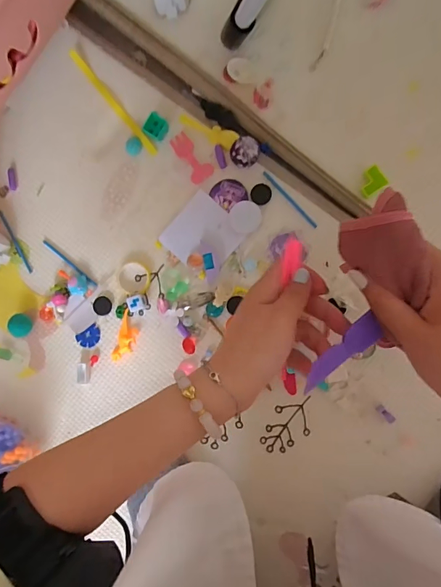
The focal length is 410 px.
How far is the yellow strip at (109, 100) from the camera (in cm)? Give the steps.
Edge pixels: (70, 50), (156, 154)
Physical size ≈ 14.3 cm
Size in the image = √((156 - 70)² + (154 - 50)²) = 135 px
Distance = focal length × physical size / size in the image = 410 × 14.3 / 135 = 43.4 cm
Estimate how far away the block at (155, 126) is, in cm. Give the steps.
Edge pixels: (145, 119), (166, 135)
Physical size ≈ 2.7 cm
Size in the image = √((166 - 145)² + (135 - 119)²) = 26 px
Distance = focal length × physical size / size in the image = 410 × 2.7 / 26 = 42.6 cm
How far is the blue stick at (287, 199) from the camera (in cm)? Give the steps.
Edge pixels: (263, 171), (316, 228)
Physical size ≈ 7.9 cm
Size in the image = √((316 - 263)² + (228 - 171)²) = 78 px
Distance = focal length × physical size / size in the image = 410 × 7.9 / 78 = 41.5 cm
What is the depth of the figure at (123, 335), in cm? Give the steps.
Edge pixels: (128, 310), (113, 361)
Physical size ≈ 5.8 cm
Size in the image = √((128 - 113)² + (361 - 310)²) = 53 px
Distance = focal length × physical size / size in the image = 410 × 5.8 / 53 = 44.9 cm
